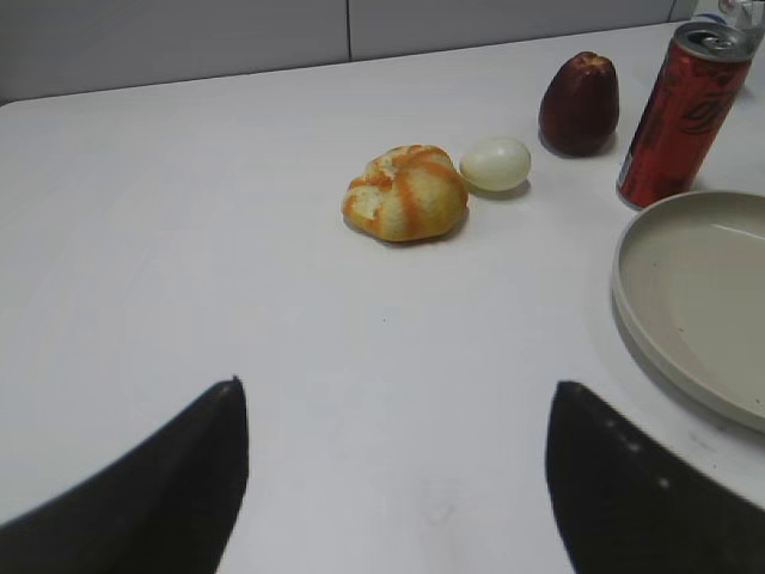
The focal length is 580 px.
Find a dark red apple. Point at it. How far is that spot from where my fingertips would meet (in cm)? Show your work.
Where the fingertips would meet: pixel (396, 428), depth ~ 12.0 cm
Dark red apple: pixel (580, 102), depth ~ 51.9 cm
Ahead = object depth - fingertip depth = 51.9 - 12.0 = 39.9 cm
Right of the fingertips ~ 16.9 cm
Down from the fingertips ~ -18.0 cm
Total distance = sqrt(ahead**2 + right**2 + down**2) = sqrt(39.9**2 + 16.9**2 + (-18.0)**2) = 46.9 cm
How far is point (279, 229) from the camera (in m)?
0.49
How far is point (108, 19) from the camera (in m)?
0.60
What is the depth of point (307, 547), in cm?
32.0
